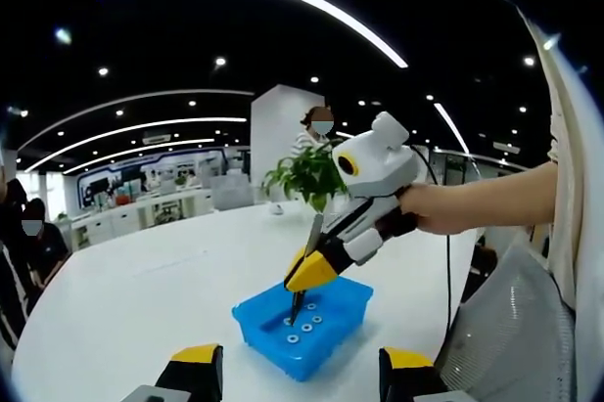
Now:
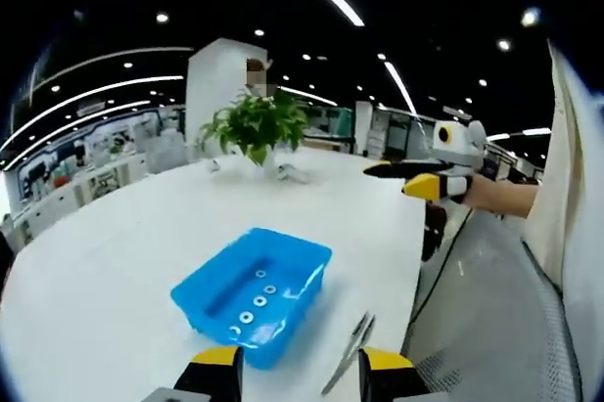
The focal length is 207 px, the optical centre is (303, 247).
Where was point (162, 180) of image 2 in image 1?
[226, 217]
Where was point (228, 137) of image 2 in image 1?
[291, 184]
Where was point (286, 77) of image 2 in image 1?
[345, 123]
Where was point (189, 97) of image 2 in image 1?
[253, 139]
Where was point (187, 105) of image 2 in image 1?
[251, 146]
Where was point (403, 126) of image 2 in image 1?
[459, 168]
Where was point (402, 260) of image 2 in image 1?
[442, 303]
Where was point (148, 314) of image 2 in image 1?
[207, 324]
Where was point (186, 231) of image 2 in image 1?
[250, 265]
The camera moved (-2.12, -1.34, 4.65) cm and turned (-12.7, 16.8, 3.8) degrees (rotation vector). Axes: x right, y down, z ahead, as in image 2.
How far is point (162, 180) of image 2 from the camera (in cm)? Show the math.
In image 1: (226, 217)
Lens distortion: too large to triangulate
Depth ≈ 72.2 cm
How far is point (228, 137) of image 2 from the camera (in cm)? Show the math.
In image 1: (291, 184)
Lens distortion: too large to triangulate
Depth ≈ 58.4 cm
